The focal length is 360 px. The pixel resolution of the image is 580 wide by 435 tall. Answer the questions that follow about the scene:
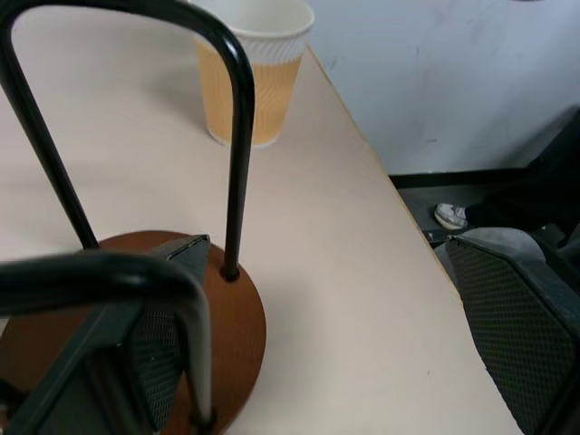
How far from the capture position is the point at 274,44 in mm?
192

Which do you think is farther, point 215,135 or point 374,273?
point 215,135

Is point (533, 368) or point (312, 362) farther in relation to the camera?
point (312, 362)

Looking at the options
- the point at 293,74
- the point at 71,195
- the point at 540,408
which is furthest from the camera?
the point at 293,74

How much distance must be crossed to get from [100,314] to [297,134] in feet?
0.742

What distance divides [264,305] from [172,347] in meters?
0.105

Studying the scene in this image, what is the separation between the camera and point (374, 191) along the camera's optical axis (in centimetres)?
24.4

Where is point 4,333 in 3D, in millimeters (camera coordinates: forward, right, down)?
(144, -117, 46)

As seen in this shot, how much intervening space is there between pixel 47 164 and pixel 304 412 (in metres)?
0.137

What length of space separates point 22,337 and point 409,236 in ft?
0.671

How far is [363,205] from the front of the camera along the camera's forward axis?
0.771ft

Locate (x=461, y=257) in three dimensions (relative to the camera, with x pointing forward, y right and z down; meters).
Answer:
(0.095, 0.046, 0.010)

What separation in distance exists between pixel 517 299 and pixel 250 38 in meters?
0.174

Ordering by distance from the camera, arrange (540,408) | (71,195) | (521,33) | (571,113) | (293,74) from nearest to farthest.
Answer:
(540,408)
(71,195)
(293,74)
(521,33)
(571,113)

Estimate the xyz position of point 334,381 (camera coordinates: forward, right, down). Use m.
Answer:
(0.162, 0.020, 0.073)

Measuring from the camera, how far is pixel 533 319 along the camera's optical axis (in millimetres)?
66

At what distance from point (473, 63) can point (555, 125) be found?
0.483m

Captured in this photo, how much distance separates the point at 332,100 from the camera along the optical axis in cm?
30.3

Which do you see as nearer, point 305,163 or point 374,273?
point 374,273

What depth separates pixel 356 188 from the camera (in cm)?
24.3

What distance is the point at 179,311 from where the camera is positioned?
54 mm

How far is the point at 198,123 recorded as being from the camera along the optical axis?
26.0 centimetres

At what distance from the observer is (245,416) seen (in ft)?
0.483
